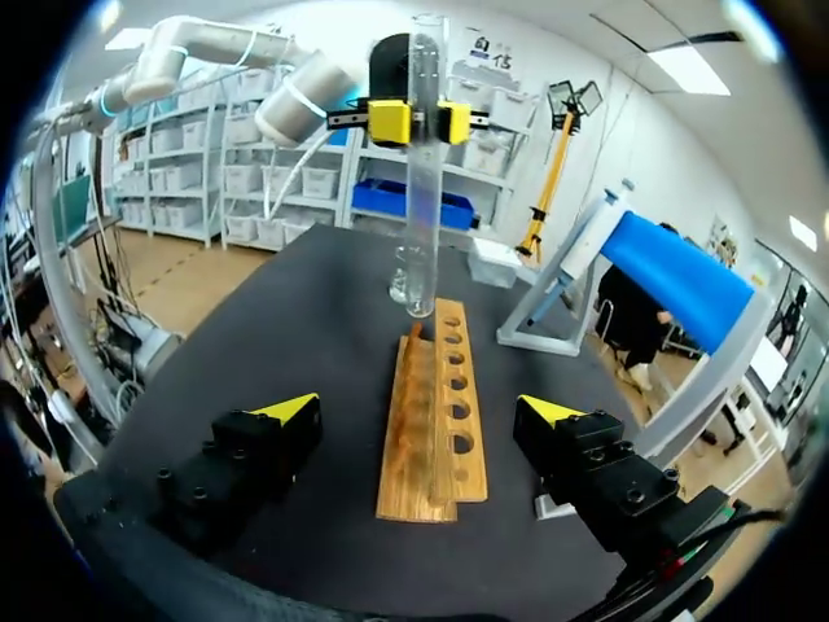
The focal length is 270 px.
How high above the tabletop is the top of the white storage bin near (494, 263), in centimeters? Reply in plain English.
Its top is 6.5 centimeters up.
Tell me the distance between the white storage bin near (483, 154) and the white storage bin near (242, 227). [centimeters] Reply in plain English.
Best guess: 195.3 centimeters.
